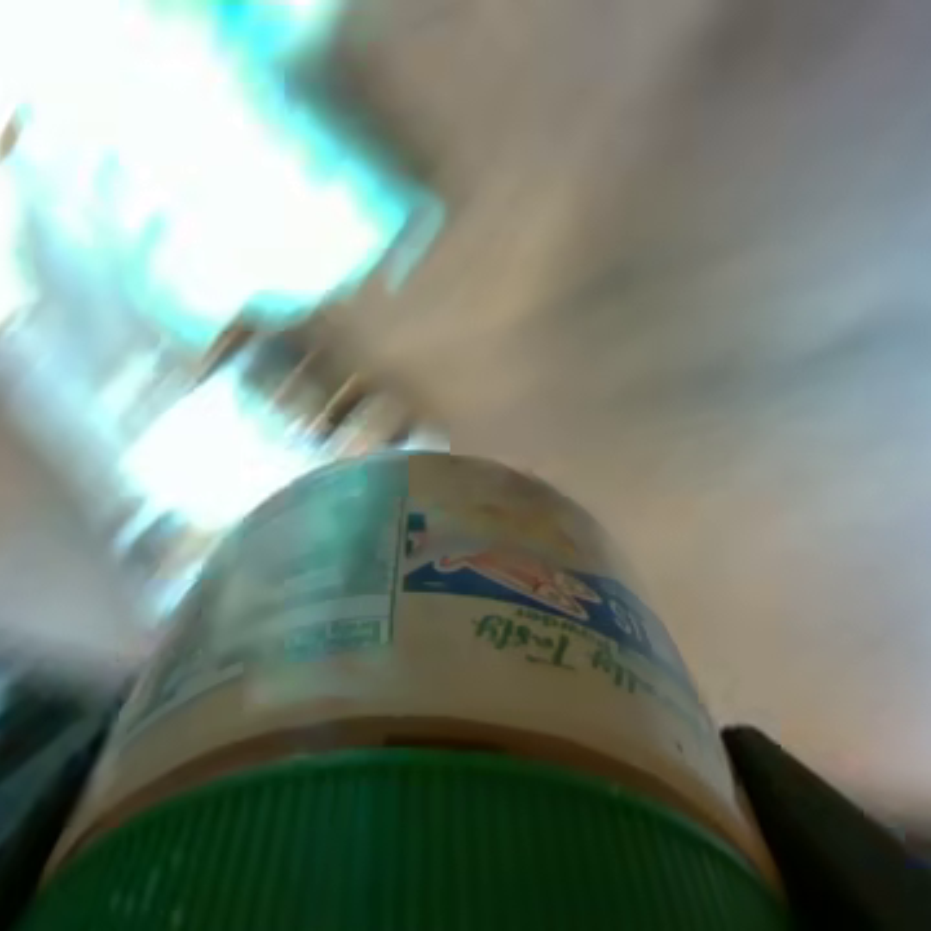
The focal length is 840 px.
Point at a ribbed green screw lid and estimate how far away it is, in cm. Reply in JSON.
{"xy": [360, 839], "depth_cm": 5.8}
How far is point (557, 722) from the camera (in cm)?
6.9
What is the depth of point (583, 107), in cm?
15.8
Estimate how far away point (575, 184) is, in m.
0.170
